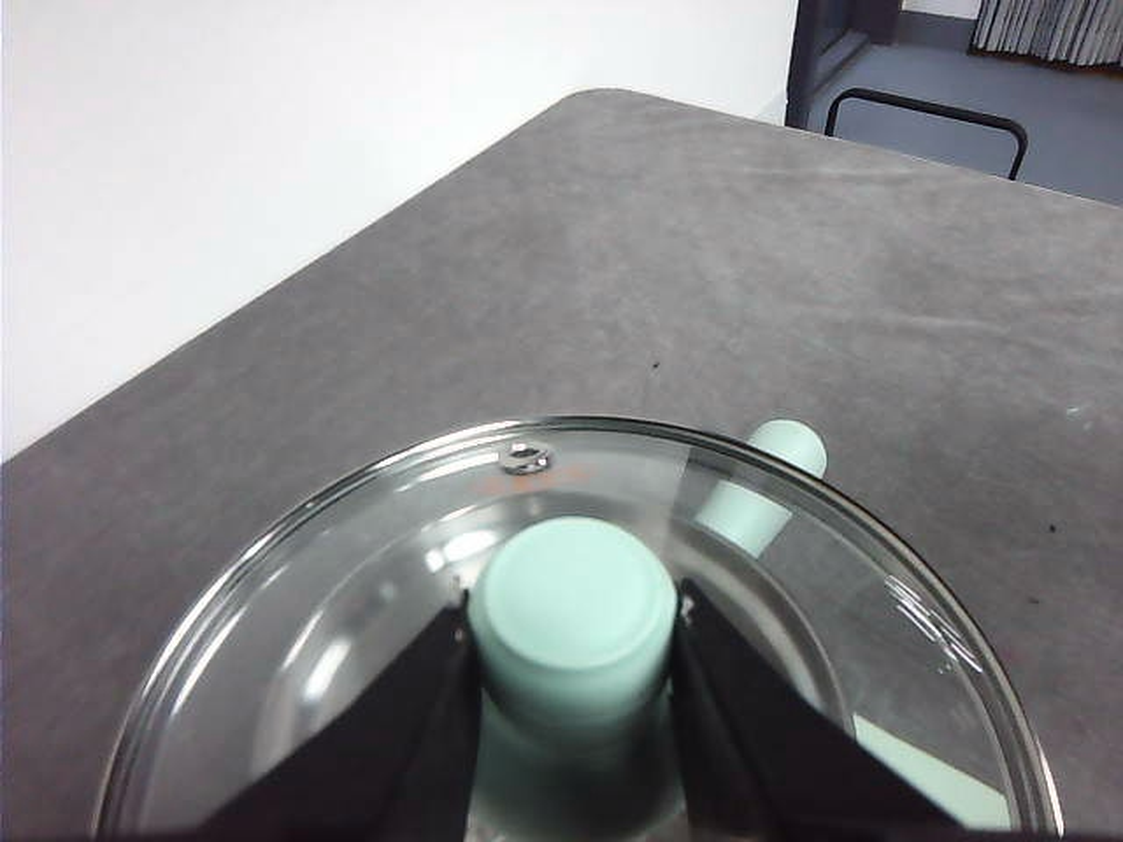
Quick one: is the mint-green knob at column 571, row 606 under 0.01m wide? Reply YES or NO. NO
